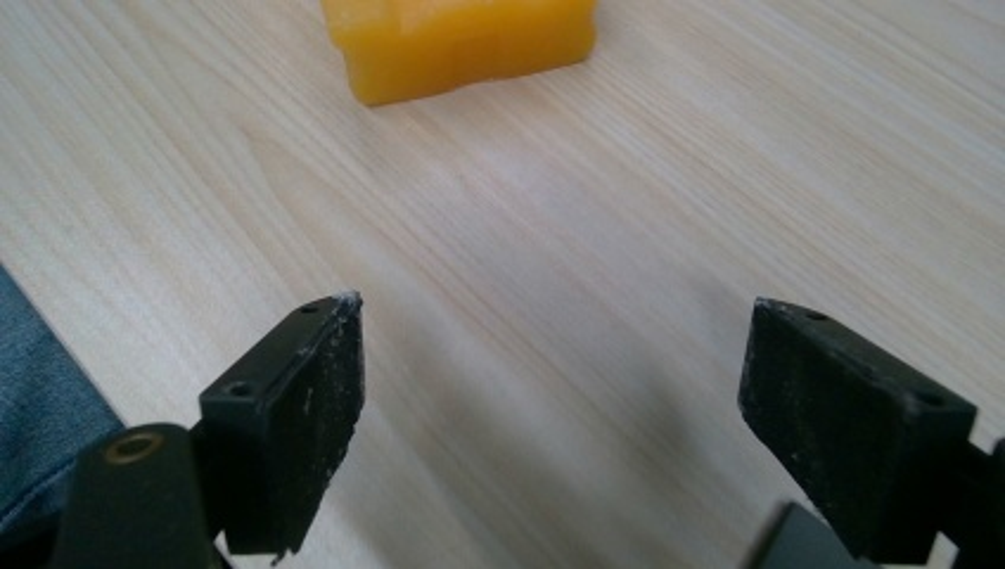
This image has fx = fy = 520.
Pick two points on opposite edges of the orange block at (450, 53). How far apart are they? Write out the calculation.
Real span ≈ 7.0 cm
Edges: (342, 53), (589, 53)
Span in pixels = 589 - 342 = 247 px
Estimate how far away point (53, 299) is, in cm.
13.0
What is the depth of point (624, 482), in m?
0.118
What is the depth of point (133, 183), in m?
0.141
